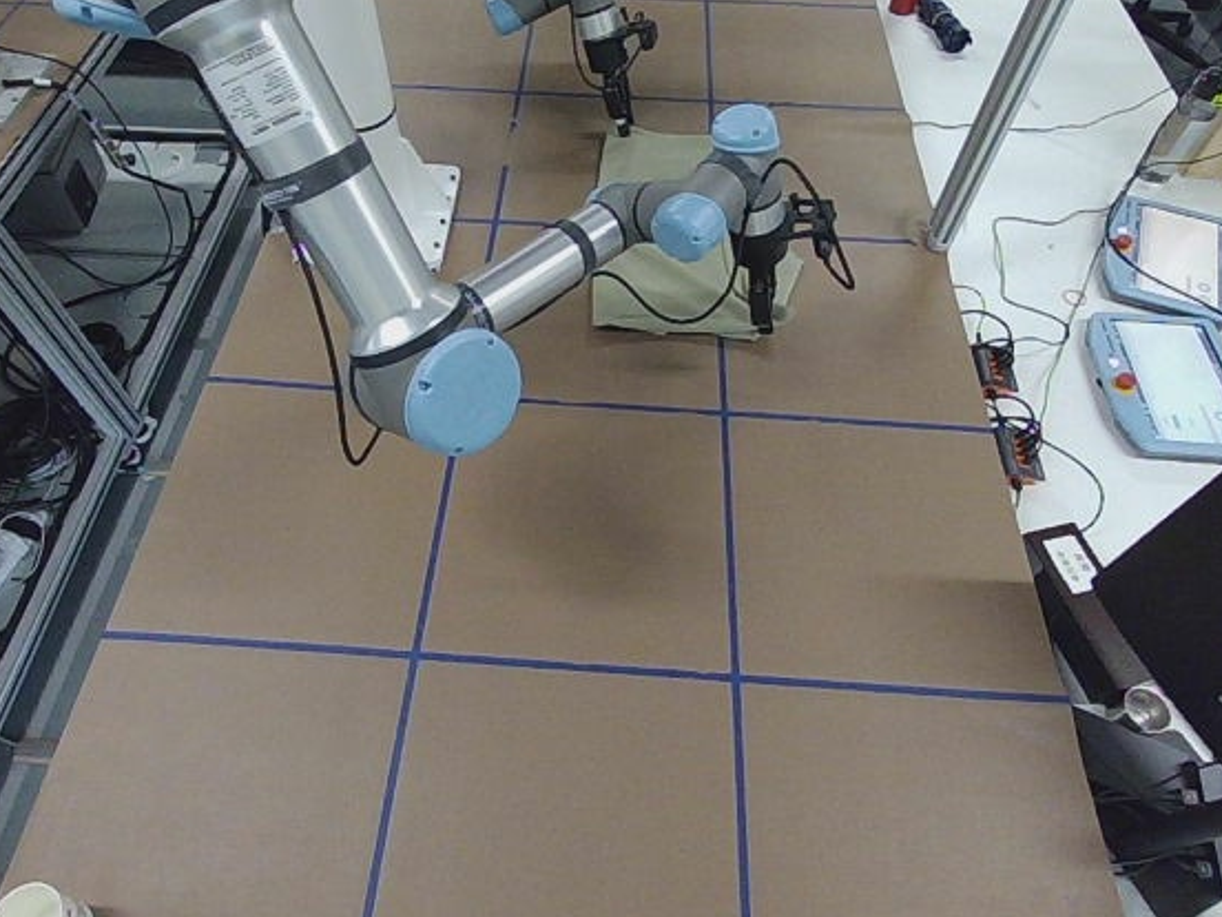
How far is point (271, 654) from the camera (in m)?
1.017
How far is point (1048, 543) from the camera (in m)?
1.150
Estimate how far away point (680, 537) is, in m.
1.116
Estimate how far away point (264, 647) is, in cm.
102.1
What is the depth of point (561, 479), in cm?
116.2
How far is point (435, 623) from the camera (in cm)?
104.4
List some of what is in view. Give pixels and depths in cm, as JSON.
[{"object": "black laptop", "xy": [1196, 599], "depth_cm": 87.5}]
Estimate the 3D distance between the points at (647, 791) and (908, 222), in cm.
108.3
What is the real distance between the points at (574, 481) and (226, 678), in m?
0.510
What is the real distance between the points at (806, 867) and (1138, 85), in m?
1.953
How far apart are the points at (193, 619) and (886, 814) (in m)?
0.867
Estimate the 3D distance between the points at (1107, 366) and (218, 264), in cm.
234.7
